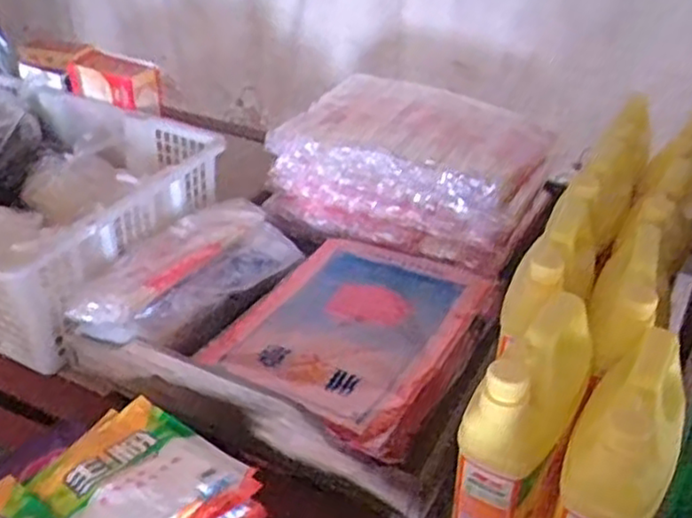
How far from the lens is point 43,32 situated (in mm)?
1952

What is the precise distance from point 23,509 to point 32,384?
0.242 meters

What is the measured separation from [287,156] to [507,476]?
1.773 feet

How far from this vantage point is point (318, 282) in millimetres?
810

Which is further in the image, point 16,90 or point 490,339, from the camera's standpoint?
point 16,90

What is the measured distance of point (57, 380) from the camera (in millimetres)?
782

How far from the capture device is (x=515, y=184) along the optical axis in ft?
2.677

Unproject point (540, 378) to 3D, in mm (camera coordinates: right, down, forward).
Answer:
(140, 86, 510)

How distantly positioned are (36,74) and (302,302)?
555mm

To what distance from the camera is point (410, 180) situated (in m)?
0.826

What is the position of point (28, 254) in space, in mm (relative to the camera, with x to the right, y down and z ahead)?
(-363, -6, 810)

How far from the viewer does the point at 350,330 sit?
0.743 m

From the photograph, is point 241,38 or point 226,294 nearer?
point 226,294

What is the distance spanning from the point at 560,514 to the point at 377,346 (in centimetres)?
27.4

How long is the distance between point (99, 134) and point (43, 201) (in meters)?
0.125

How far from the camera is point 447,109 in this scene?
88.6 cm

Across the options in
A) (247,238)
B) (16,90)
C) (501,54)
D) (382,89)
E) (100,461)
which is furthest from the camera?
(501,54)

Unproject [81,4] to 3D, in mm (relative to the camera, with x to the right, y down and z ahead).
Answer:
(-695, -667, 1857)

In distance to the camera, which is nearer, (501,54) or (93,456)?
(93,456)

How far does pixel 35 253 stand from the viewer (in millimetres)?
812

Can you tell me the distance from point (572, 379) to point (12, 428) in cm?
55.6

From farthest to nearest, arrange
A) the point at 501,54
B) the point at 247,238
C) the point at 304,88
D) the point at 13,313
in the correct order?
the point at 304,88 → the point at 501,54 → the point at 247,238 → the point at 13,313

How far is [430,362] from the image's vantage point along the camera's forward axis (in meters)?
0.712
